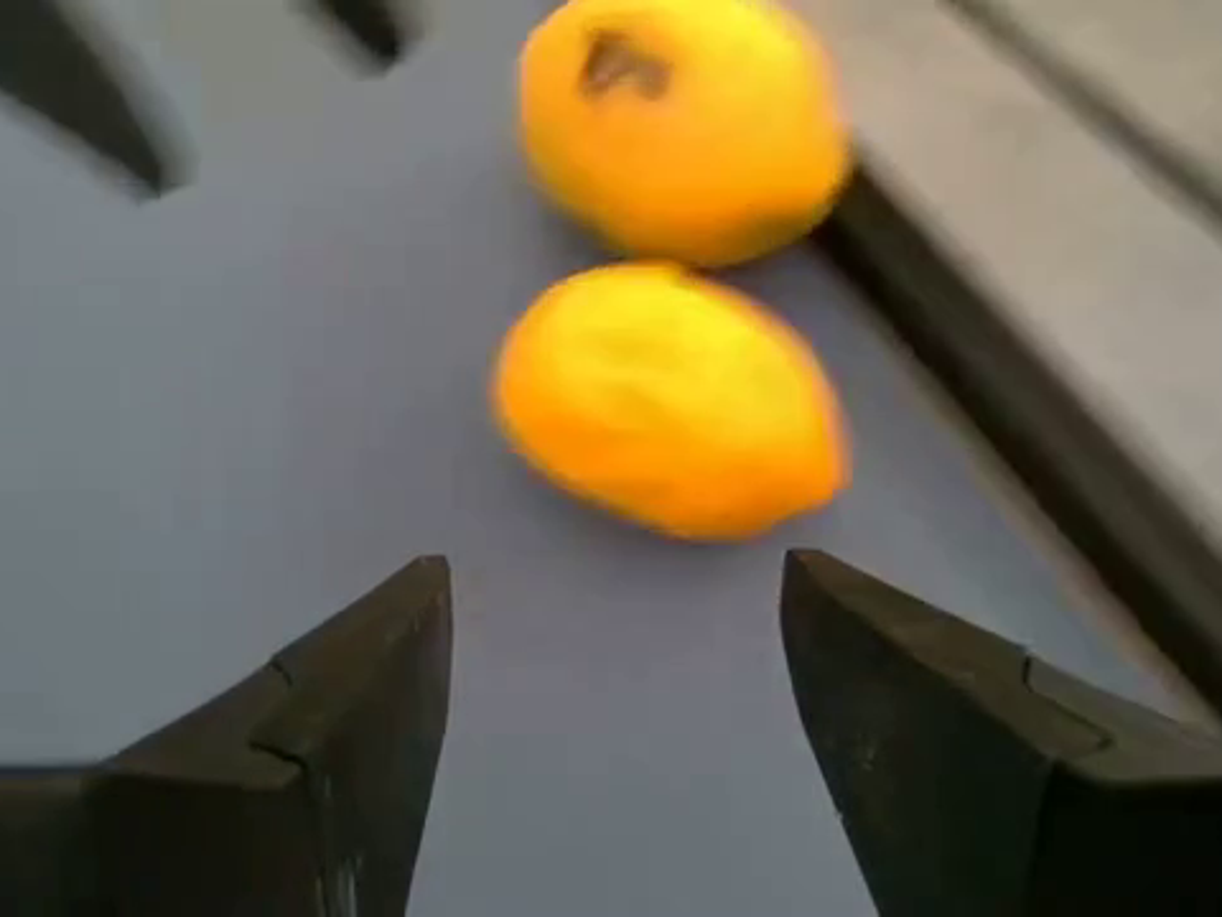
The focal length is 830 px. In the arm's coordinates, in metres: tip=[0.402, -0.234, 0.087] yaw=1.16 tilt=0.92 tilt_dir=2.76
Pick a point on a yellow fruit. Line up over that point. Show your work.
Yellow fruit: at (665, 406)
Spot straight below the gripper: (589, 743)
Gap right in the image ≈ 0.016 m
Gap up in the image ≈ 0.053 m
Image right, in the arm's axes = (cos(yaw), sin(yaw)) = (cos(1.16), sin(1.16)) = (0.399, 0.917)
Image up, in the arm's axes = (-sin(yaw), cos(yaw)) = (-0.917, 0.399)
Move = gap right × image right + gap up × image up = 0.016 × (0.399, 0.917) + 0.053 × (-0.917, 0.399) = (-0.042, 0.036) m
Goal = tip + move = (0.402, -0.234) + (-0.042, 0.036) = (0.360, -0.198) m
Distance to move = √((-0.042)² + 0.036²) = 0.055 m
Already lined up (within 0.02 m)? 0.055 ≥ 0.02, so no
